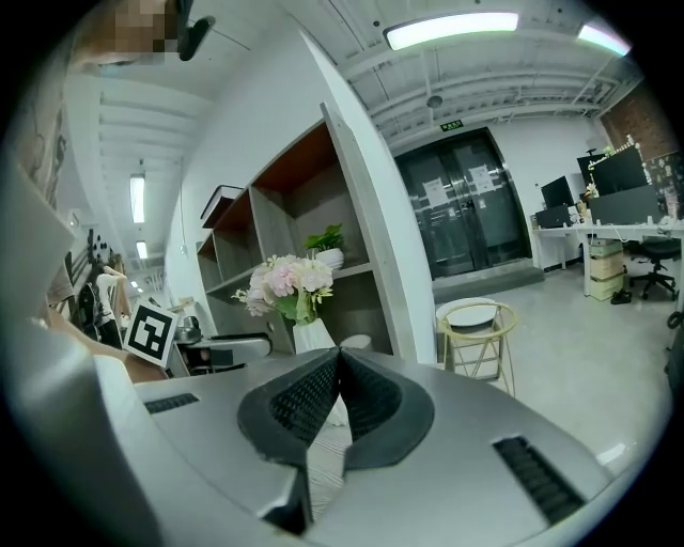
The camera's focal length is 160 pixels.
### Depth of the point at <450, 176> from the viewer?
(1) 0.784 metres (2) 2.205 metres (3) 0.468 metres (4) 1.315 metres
(2)

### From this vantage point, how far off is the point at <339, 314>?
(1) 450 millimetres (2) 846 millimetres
(1)

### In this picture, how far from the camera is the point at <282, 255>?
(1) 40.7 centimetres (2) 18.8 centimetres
(1)

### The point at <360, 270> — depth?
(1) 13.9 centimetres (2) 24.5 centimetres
(2)

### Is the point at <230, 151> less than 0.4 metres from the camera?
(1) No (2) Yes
(1)

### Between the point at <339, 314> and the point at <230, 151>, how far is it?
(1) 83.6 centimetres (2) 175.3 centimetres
(1)

